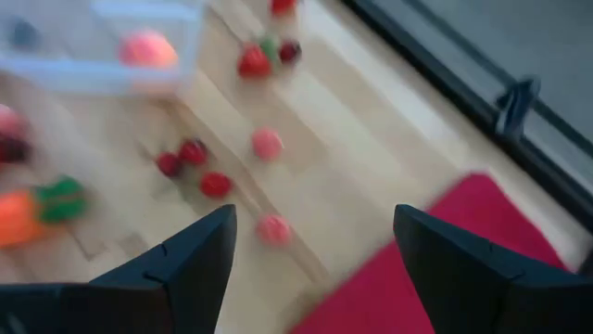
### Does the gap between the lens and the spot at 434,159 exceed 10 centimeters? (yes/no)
yes

